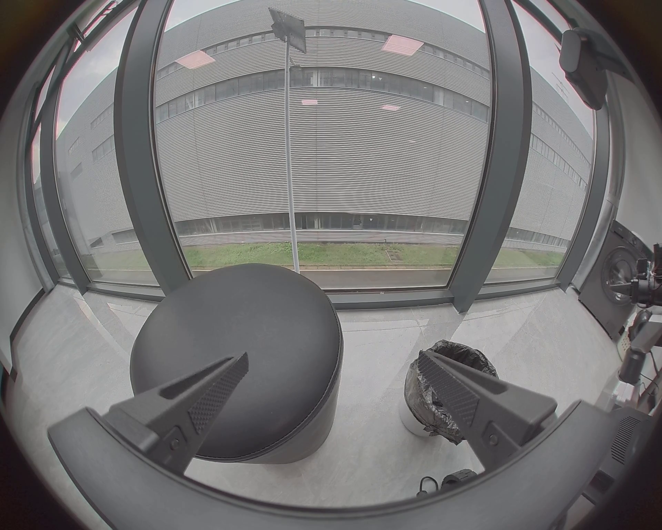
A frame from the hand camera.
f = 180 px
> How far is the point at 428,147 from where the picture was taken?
530 millimeters.
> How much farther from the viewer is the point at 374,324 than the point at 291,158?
206 millimeters.
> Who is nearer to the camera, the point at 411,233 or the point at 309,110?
The point at 309,110.
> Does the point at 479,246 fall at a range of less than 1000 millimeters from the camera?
Yes.
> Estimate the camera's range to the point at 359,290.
864 millimeters.
